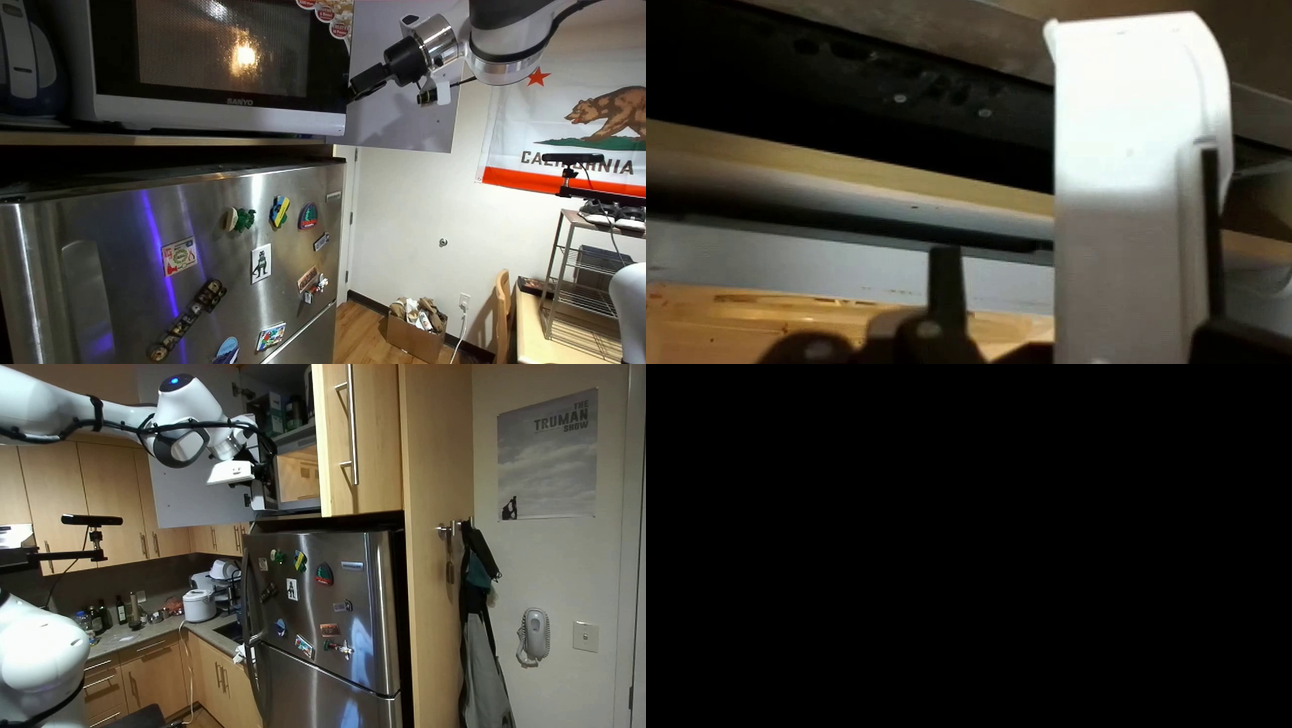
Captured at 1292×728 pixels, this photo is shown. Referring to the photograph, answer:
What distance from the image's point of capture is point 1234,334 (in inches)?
5.31

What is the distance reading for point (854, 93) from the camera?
0.449m

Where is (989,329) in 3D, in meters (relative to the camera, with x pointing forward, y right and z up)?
(0.562, 0.016, -0.117)

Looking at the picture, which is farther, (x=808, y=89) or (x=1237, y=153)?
(x=1237, y=153)

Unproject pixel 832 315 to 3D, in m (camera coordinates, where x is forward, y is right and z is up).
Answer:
(0.491, -0.096, -0.094)

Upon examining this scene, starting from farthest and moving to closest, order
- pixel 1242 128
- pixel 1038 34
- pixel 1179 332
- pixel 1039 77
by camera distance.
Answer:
pixel 1242 128 → pixel 1039 77 → pixel 1038 34 → pixel 1179 332

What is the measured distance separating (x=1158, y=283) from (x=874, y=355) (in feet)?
0.231

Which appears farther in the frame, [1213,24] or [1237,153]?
[1237,153]

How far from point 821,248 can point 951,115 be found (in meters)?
0.126

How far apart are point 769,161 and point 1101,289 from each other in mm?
260

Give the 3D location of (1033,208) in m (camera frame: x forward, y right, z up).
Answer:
(0.467, 0.042, -0.018)

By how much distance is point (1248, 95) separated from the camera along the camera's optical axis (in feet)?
1.441

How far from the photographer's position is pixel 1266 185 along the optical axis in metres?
0.607

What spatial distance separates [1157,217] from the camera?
164mm

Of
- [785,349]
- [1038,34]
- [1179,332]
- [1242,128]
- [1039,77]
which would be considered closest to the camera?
[785,349]

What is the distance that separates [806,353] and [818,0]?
10.12 inches

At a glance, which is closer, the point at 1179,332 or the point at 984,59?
the point at 1179,332

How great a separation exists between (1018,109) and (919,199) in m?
0.092

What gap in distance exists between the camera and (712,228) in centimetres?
40.7

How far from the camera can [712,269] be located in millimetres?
402

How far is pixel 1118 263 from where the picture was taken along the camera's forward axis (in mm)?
165

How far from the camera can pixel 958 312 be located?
0.437 ft

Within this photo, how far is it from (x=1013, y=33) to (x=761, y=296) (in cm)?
21.7
